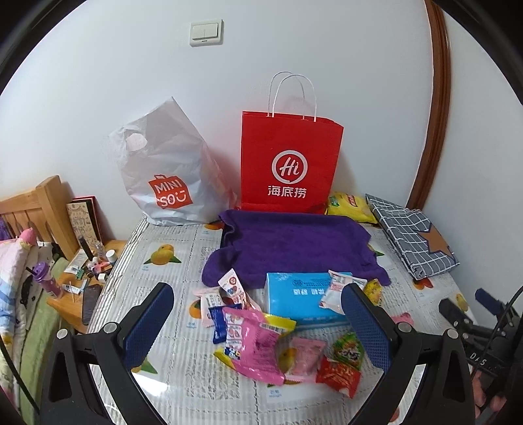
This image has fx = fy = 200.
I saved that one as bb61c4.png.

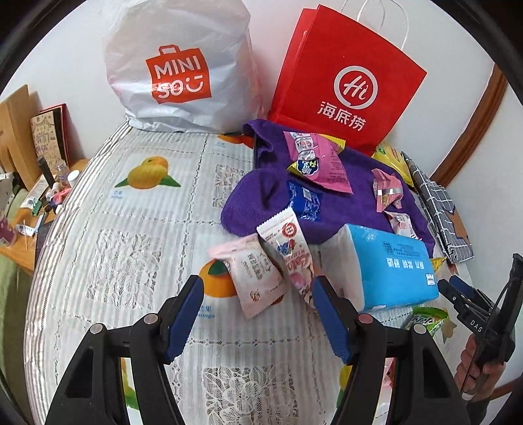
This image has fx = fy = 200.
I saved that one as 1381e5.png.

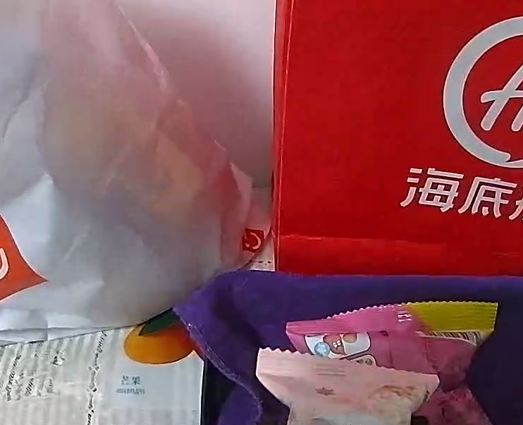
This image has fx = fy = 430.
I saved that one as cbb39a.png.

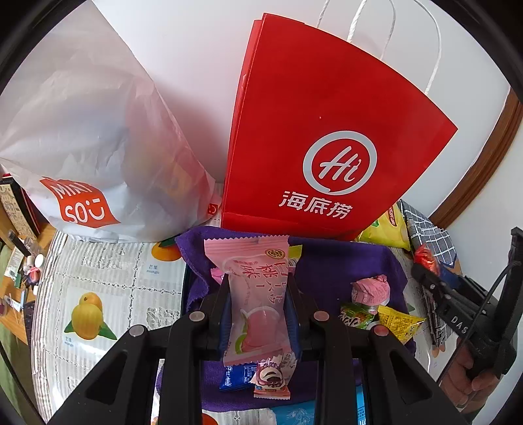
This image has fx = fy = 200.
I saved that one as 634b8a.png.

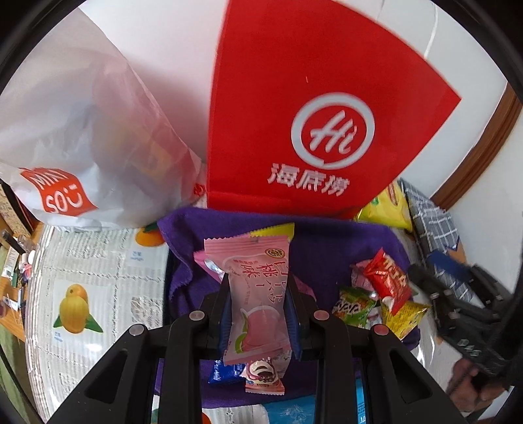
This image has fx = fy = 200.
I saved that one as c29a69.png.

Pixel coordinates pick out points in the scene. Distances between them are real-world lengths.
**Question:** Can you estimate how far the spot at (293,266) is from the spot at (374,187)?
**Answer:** Around 14.6 centimetres

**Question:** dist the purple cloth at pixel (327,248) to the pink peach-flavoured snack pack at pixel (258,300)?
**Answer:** Around 20.3 centimetres

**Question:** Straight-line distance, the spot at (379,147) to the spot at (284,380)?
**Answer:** Around 26.6 centimetres

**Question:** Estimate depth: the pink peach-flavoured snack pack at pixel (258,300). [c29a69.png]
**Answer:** Around 9.7 centimetres

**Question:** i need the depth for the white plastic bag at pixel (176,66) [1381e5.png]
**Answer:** Around 19.1 centimetres

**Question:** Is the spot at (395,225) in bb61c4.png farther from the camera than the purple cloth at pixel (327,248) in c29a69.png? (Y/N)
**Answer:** Y

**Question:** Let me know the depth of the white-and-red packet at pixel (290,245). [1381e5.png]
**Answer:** Around 18.1 centimetres

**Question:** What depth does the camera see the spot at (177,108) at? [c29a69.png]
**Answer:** Around 23.1 centimetres

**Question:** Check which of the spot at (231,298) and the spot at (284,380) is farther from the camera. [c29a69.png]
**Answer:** The spot at (284,380)

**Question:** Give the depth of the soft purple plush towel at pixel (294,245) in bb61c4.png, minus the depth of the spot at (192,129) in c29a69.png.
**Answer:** 19.7 centimetres

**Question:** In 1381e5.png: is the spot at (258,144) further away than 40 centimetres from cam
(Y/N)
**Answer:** N

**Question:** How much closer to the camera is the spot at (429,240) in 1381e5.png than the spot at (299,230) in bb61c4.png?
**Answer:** 24.1 centimetres

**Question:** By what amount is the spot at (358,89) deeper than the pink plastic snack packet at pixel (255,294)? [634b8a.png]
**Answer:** Around 2.0 centimetres

